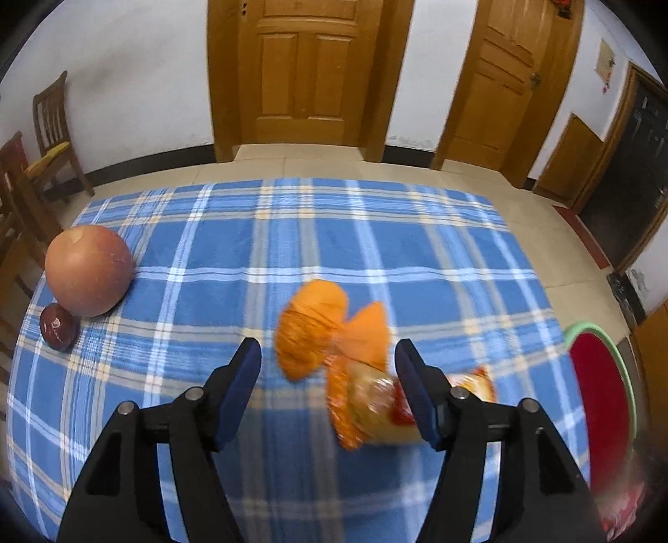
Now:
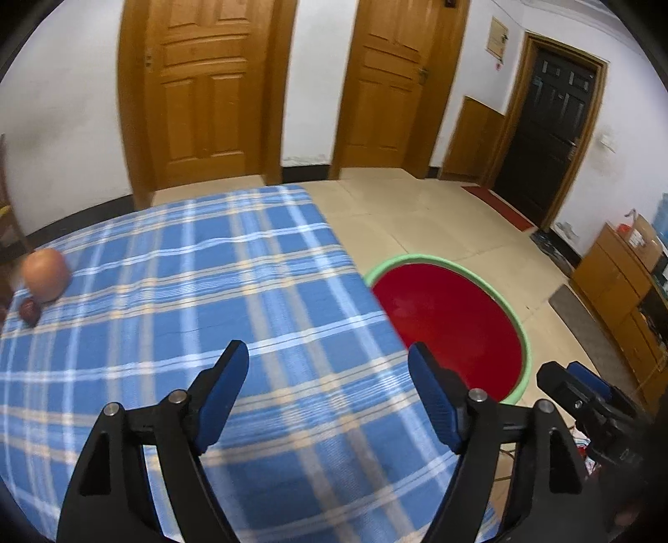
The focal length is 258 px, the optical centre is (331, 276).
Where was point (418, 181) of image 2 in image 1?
[514, 189]
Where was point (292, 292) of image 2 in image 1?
[526, 380]
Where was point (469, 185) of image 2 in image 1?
[559, 206]
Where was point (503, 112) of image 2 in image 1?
[603, 138]
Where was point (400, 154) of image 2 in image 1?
[501, 157]
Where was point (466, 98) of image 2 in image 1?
[572, 115]
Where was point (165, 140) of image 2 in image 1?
[258, 94]
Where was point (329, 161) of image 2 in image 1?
[434, 149]
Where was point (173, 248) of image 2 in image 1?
[350, 268]
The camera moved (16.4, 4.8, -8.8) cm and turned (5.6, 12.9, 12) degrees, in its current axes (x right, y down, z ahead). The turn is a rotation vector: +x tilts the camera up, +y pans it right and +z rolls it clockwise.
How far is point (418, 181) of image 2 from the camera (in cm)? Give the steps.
Same point in image 1: (514, 189)
Lens distortion: too large to triangulate
Depth ≈ 202.5 cm
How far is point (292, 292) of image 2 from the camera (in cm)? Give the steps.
Same point in image 1: (526, 380)
Lens distortion: too large to triangulate
Depth ≈ 25.1 cm
